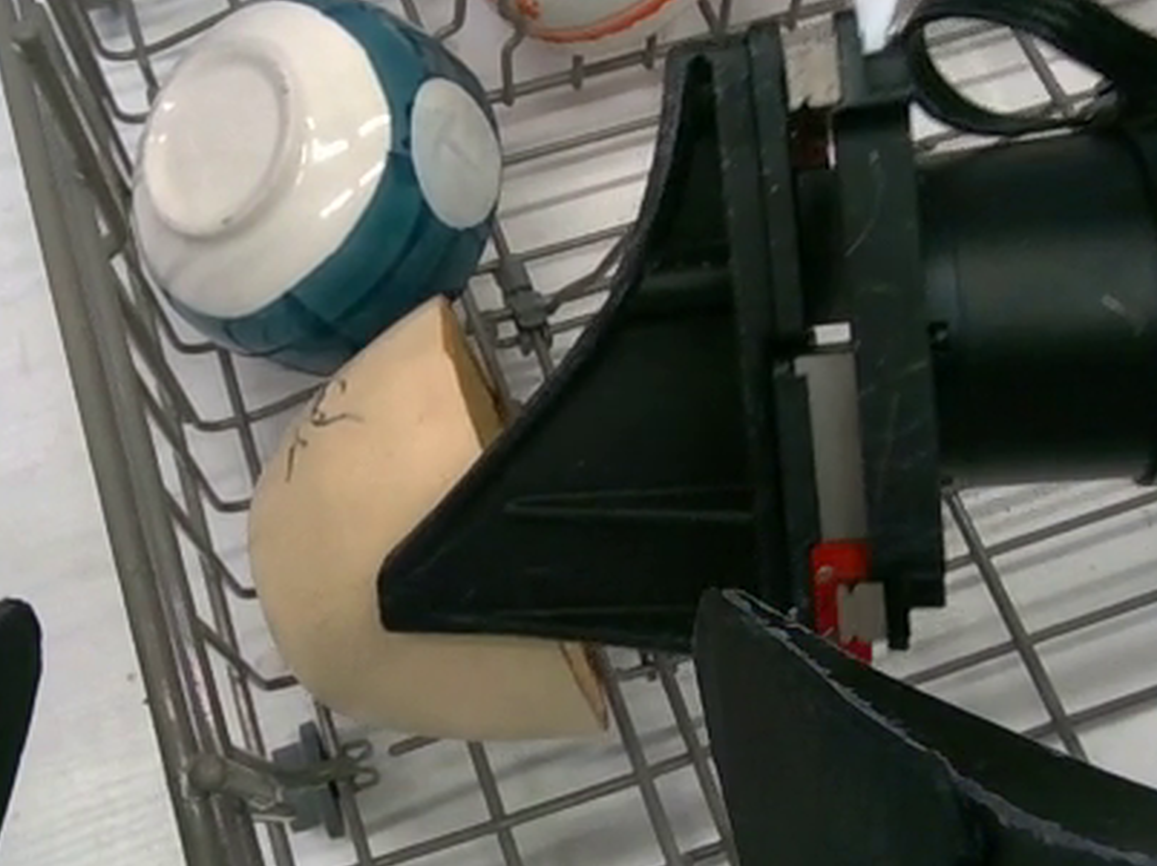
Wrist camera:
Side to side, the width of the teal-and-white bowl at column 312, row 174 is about 0.10 m.
